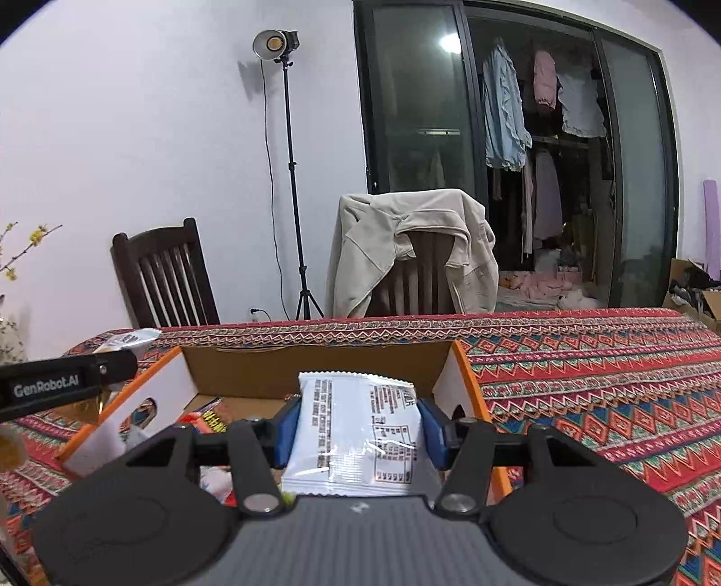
Camera-wise, the surface at (583, 130) or the surface at (136, 324), which is closer? the surface at (136, 324)
how far away is the surface at (602, 129) from the camera in this shot
(Unit: m) 1.93 meters
What's the distance to the surface at (516, 238) from the camera position, in m? 2.92 meters
Farther one, the surface at (536, 394) or the surface at (163, 218)? the surface at (163, 218)
Report the depth value at the surface at (478, 125). (Unit: m) 1.60 meters
how far away is the surface at (536, 394) from the surface at (478, 125)
(Unit: m) 1.83 meters
